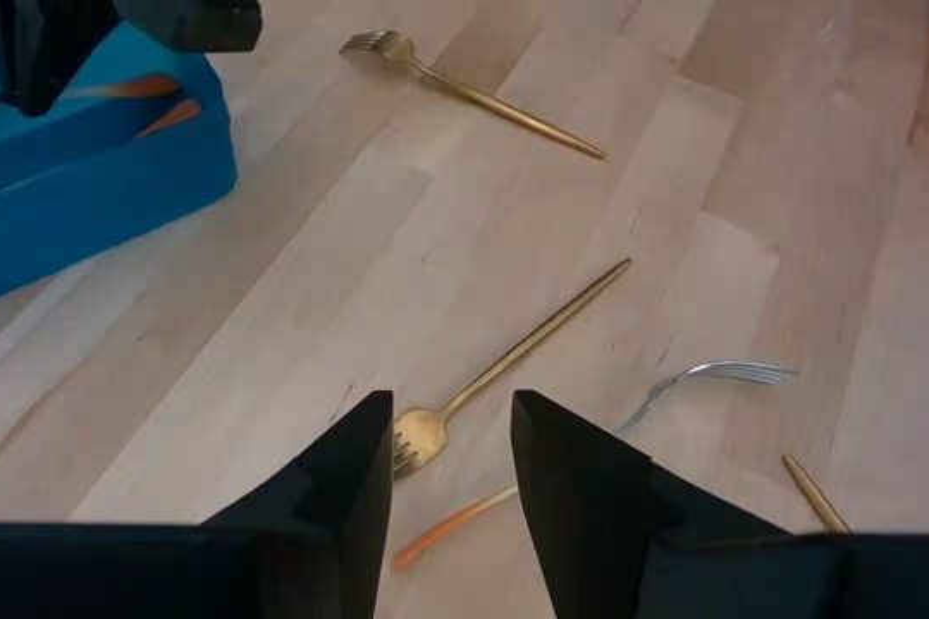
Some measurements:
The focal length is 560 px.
left or right from the jaws to the gold fork at x=522, y=344: Right
the orange-handled fork at x=675, y=380 left or right of hand: Right
the gold fork at x=522, y=344 forward separation from fingertips along the gripper's pointing direction: 6.2 inches
forward end effector travel left to the orange-handled fork at x=675, y=380: 5.7 inches
